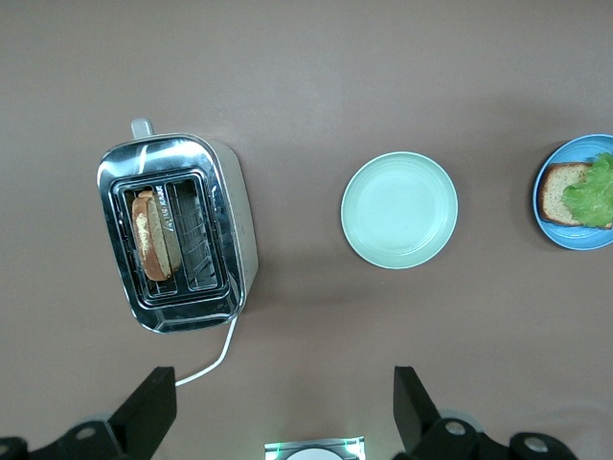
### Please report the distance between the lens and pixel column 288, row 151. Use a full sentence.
Pixel column 288, row 151 has a depth from the camera of 62.0 centimeters.

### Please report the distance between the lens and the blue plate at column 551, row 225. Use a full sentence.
The blue plate at column 551, row 225 has a depth from the camera of 64.9 centimeters.

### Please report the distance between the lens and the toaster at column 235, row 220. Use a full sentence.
The toaster at column 235, row 220 has a depth from the camera of 47.0 centimeters.

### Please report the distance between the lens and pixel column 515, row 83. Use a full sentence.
Pixel column 515, row 83 has a depth from the camera of 60.9 centimeters.

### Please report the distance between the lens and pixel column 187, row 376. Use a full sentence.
Pixel column 187, row 376 has a depth from the camera of 69.2 centimeters.

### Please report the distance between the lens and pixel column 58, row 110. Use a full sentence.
Pixel column 58, row 110 has a depth from the camera of 59.6 centimeters.

